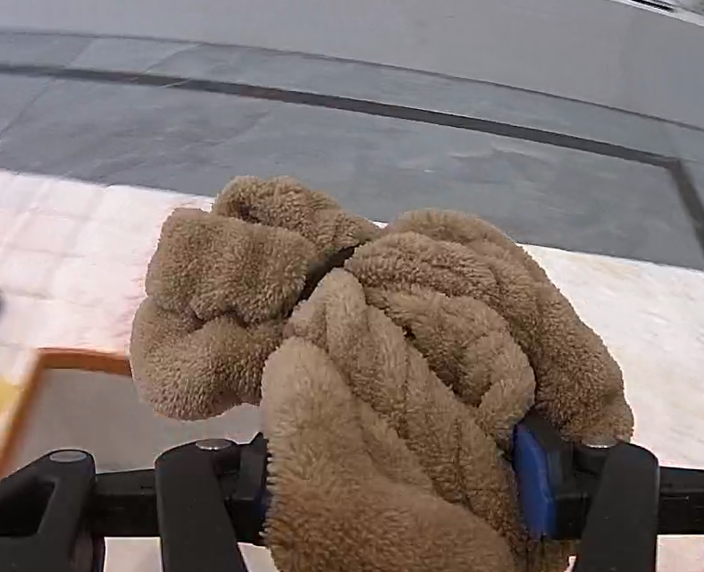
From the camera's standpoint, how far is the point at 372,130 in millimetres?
1464

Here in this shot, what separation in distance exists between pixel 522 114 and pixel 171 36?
96.7 cm

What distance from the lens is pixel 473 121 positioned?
154.7 cm

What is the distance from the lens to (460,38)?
1619 mm

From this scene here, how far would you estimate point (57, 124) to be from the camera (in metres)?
1.39

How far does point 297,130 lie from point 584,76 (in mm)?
791

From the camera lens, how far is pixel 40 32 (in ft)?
5.65

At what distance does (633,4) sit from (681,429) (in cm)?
141.7

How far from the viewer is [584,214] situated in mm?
1327

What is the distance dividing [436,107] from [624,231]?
556mm

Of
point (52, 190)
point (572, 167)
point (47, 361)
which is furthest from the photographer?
point (572, 167)

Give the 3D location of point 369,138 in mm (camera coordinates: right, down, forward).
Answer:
(36, -321, 1438)

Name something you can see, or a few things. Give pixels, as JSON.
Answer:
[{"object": "orange-rimmed box", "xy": [70, 402]}, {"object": "bundled brown fleece cloth", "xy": [383, 374]}]

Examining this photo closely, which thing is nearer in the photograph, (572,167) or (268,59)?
(572,167)

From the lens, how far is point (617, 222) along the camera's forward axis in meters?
1.32

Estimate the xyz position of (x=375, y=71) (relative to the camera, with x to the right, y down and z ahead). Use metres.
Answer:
(0.056, -0.553, 1.671)

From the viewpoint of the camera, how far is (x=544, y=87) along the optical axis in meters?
1.68
